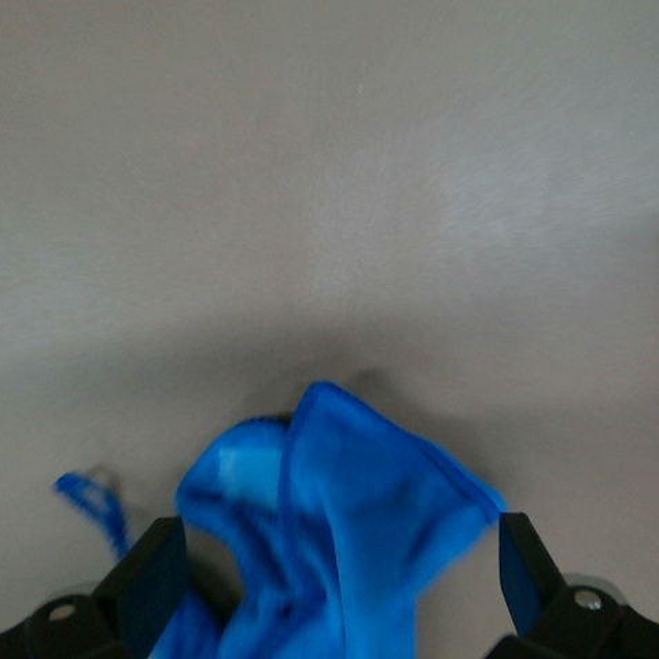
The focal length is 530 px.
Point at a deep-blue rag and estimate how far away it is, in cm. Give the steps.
Position in the image: (339, 511)
Edges: (183, 482), (413, 623)
Apparent span = √((413 − 183)² + (623 − 482)²) = 270 px
Real span ≈ 10.6 cm
Depth = focal length × real span ÷ apparent span = 530 × 10.6 ÷ 270 = 20.8 cm
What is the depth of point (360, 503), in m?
0.196
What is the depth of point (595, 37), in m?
0.196
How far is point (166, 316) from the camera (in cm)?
21.6
